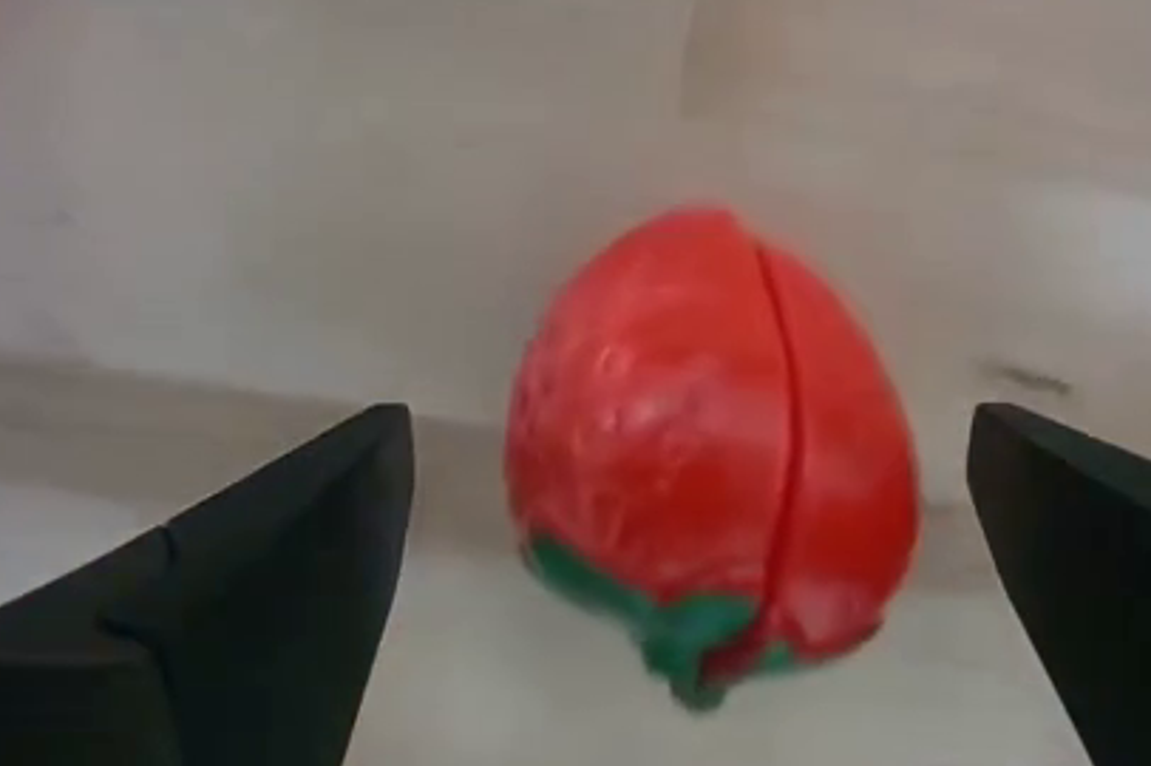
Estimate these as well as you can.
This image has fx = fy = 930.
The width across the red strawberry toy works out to 4.6 cm.
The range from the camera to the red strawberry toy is 8.4 cm.
